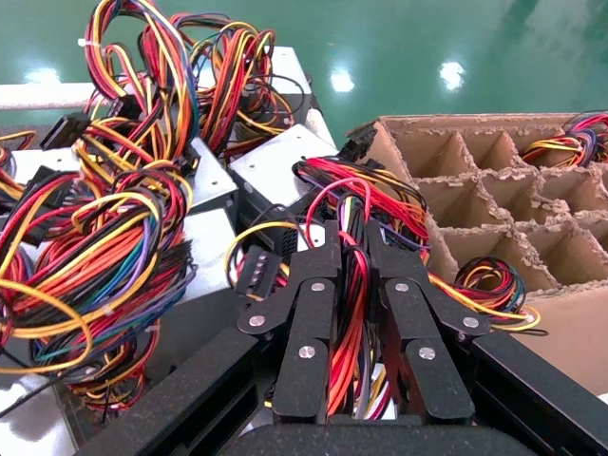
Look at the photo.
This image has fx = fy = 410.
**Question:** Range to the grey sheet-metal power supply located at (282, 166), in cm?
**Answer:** 43.4 cm

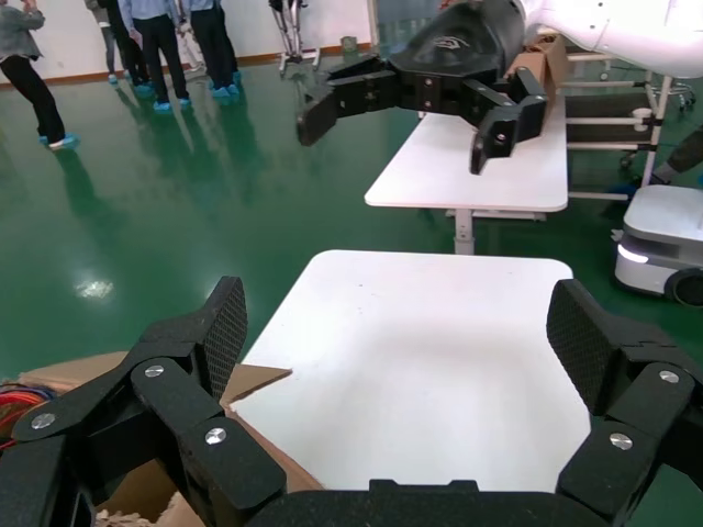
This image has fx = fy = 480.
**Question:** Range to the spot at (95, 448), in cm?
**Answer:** 9.7 cm

